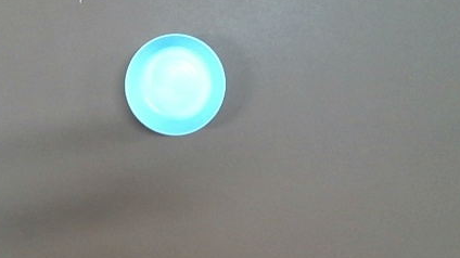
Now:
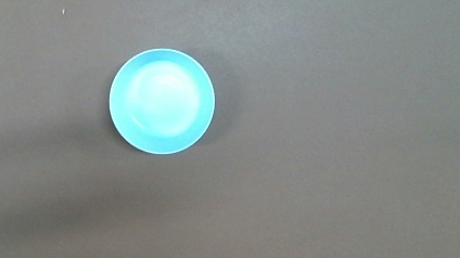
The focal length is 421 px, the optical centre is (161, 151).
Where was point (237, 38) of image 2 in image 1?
[246, 23]
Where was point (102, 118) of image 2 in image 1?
[118, 101]
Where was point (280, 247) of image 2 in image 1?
[290, 226]
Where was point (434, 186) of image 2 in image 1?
[441, 166]
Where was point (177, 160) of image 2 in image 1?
[188, 145]
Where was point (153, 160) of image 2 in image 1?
[165, 147]
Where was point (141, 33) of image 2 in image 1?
[155, 20]
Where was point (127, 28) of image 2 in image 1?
[141, 16]
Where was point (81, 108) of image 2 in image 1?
[98, 93]
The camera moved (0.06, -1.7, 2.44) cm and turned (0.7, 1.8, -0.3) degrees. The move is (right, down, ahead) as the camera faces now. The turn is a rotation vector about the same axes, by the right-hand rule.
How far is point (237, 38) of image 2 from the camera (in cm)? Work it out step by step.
In image 1: (246, 23)
Lens distortion: small
Without the rotation = (246, 23) rotated by (-0.7, -1.8, 0.3) degrees = (233, 30)
Parallax in y = 30 - 38 = -8 px, too small to triangulate
Depth by eye ≈ 50.4 cm
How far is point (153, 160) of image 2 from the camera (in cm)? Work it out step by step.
In image 1: (165, 147)
Lens distortion: small
Without the rotation = (165, 147) rotated by (-0.7, -1.8, 0.3) degrees = (152, 152)
Parallax in y = 152 - 160 = -8 px, too small to triangulate
Depth by eye ≈ 53.5 cm
